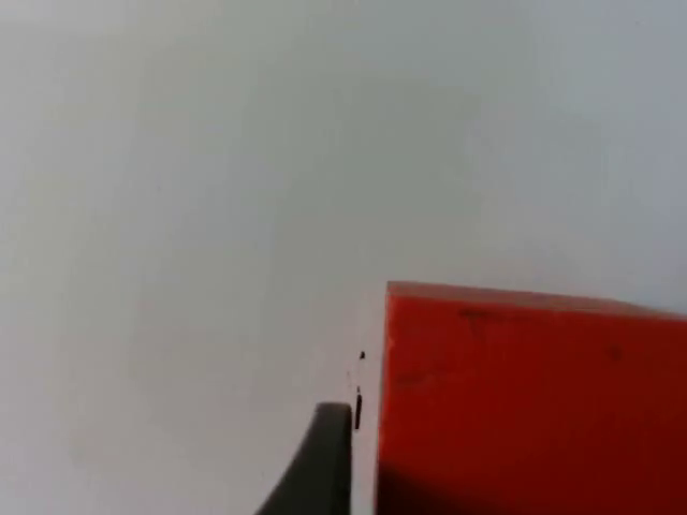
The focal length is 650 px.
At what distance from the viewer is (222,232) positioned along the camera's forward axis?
0.521 feet

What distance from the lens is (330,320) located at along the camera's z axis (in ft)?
0.515

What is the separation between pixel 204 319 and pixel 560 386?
9.0 cm

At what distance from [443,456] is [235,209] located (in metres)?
0.084

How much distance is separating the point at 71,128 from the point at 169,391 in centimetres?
6.9

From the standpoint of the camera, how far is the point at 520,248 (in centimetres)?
15.3

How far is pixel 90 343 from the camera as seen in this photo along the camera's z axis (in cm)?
16.2

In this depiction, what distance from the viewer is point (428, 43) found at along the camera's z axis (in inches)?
6.07

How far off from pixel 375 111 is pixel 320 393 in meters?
0.069

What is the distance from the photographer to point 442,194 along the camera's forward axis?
154 mm

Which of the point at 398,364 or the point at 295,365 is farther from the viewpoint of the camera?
the point at 295,365

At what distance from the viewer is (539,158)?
153mm

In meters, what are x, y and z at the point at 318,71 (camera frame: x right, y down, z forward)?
(-0.006, -0.049, 0.156)

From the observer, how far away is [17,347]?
16.4cm

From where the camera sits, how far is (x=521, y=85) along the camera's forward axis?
0.153 metres

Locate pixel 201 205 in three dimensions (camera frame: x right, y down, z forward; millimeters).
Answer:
(-34, -17, 159)

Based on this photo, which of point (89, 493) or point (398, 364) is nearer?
point (398, 364)

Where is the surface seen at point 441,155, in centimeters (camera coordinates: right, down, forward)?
(2.3, -2.9, 15.4)

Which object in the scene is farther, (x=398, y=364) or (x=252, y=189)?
(x=252, y=189)

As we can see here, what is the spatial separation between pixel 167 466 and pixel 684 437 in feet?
0.376

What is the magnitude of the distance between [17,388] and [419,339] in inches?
4.43
